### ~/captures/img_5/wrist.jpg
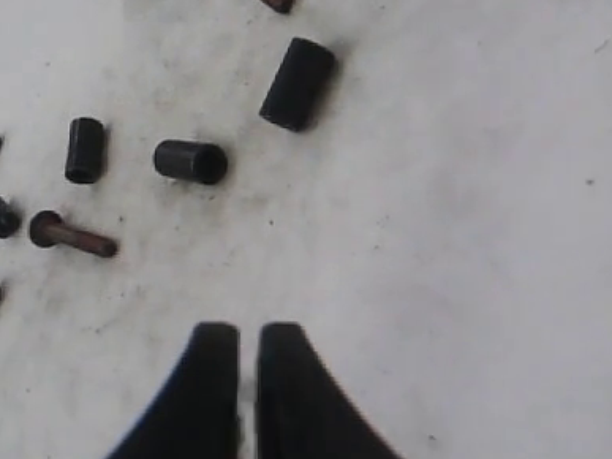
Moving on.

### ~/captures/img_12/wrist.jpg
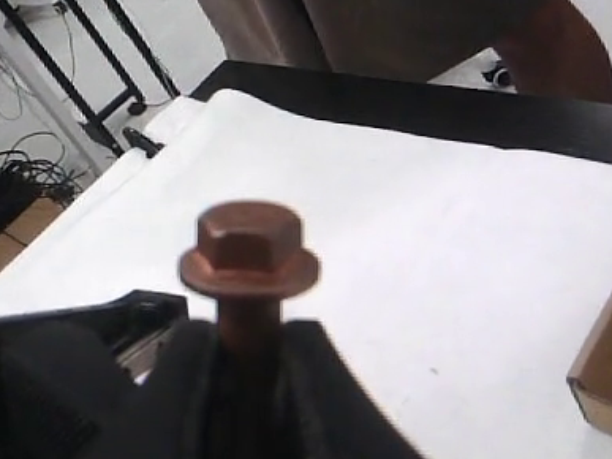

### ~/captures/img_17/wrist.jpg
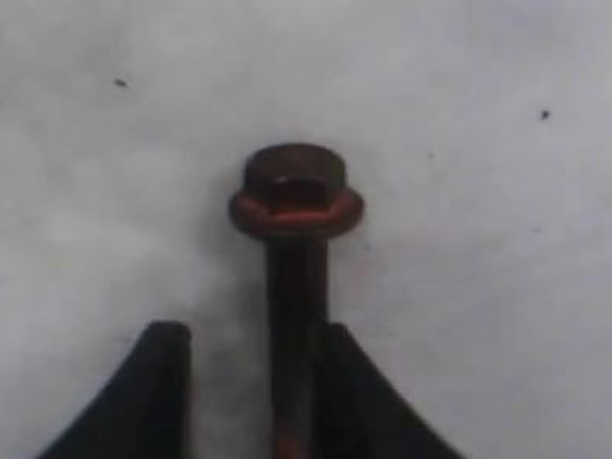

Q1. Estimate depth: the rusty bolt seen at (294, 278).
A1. 12.3 centimeters

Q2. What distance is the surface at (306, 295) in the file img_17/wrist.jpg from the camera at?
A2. 12.5 centimeters

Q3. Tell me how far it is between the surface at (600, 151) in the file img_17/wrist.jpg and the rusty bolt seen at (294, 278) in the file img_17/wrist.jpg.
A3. 5.7 centimeters

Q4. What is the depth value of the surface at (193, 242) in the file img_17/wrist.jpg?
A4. 12.8 centimeters

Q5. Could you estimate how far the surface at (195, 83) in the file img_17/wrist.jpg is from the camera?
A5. 11.9 centimeters

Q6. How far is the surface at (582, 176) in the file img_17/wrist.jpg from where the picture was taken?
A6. 13.7 centimeters

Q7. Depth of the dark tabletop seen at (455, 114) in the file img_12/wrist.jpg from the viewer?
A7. 62.1 centimeters

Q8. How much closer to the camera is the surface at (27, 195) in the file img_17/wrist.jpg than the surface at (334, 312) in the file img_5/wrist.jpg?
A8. 13.9 centimeters

